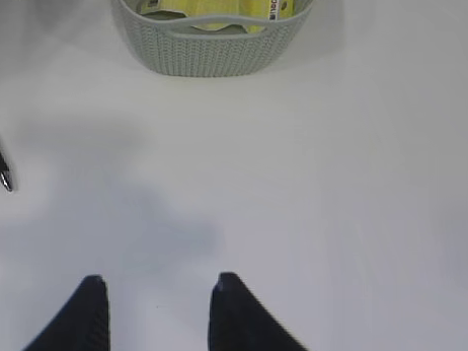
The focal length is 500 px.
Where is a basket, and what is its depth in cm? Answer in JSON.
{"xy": [174, 49], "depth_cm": 38.3}
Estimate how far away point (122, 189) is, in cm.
40.4
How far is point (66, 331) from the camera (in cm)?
9.0
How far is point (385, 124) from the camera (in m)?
0.419
